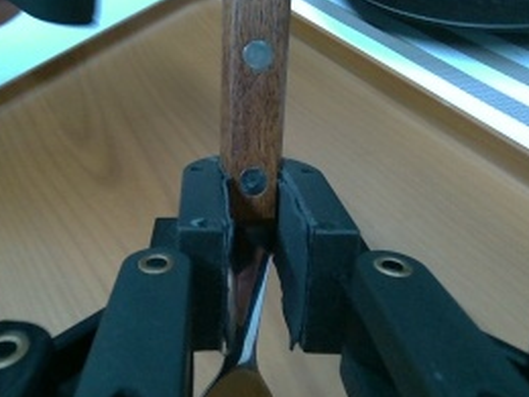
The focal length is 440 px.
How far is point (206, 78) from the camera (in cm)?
26.1
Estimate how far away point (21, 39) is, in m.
0.341
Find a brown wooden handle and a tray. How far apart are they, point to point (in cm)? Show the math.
Brown wooden handle: at (243, 115), depth ≈ 8.0 cm
Tray: at (9, 204), depth ≈ 23.2 cm
Difference across the image ≈ 11.4 cm
Depth difference = 23.2 - 8.0 = 15.2 cm
Total distance = √(difference across the image² + depth difference²) = √(11.4² + 15.2²) = 19.0 cm
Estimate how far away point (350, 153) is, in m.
0.207
